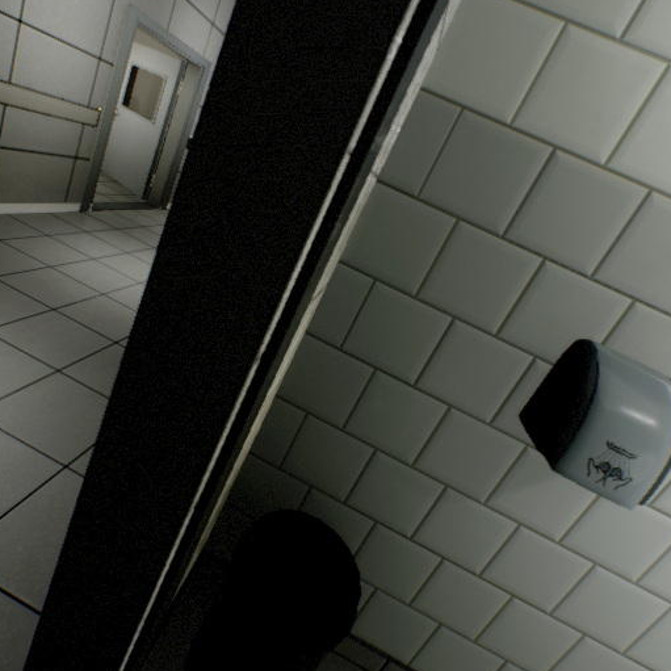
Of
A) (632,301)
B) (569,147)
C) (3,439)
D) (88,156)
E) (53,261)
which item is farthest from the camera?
(88,156)

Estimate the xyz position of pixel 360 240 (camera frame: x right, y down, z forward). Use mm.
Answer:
(68, -280, 1217)

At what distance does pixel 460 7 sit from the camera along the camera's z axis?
101cm

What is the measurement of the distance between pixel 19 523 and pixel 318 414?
3.90 ft

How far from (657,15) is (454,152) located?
1.65 feet

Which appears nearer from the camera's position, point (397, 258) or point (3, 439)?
point (397, 258)

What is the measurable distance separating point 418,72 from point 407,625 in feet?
5.79

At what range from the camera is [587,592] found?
4.76 feet

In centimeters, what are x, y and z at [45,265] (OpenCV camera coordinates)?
(-233, -56, 317)

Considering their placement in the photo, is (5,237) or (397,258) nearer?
(397,258)

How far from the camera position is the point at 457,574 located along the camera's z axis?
59.4 inches

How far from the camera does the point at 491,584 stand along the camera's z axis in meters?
1.50

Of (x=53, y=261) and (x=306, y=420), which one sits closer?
(x=306, y=420)

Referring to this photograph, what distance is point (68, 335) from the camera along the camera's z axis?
2561 millimetres

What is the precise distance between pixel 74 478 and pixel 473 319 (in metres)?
1.73

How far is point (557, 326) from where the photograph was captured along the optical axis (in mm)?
1212

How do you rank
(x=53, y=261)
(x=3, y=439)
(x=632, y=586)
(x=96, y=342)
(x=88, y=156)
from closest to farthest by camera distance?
(x=632, y=586) → (x=3, y=439) → (x=96, y=342) → (x=53, y=261) → (x=88, y=156)

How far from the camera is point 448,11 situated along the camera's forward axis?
0.86 metres

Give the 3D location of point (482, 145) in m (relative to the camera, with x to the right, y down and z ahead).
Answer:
(0.38, -0.50, 1.10)

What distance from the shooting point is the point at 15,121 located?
333 centimetres

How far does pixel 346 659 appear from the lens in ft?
5.50

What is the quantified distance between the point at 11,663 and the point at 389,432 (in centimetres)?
128

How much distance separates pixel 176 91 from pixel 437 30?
6.06m
